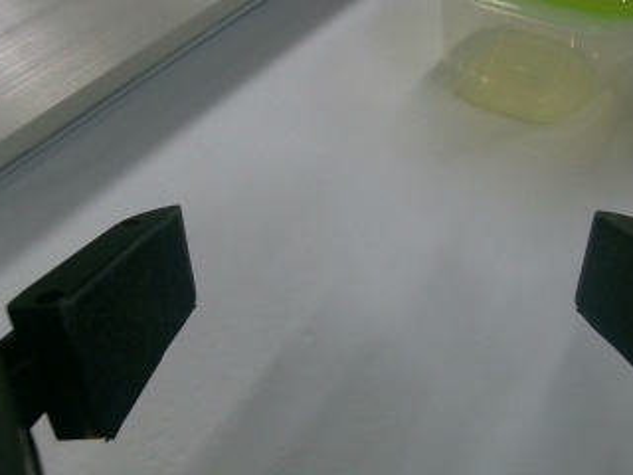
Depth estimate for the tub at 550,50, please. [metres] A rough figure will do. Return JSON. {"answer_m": 0.21}
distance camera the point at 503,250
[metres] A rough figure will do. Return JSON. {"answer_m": 0.15}
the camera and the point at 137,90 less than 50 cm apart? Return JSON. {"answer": true}
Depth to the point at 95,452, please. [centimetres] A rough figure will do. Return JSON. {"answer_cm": 13}
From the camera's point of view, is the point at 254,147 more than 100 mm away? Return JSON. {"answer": true}
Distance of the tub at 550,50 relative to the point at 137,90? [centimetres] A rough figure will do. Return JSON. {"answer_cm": 21}
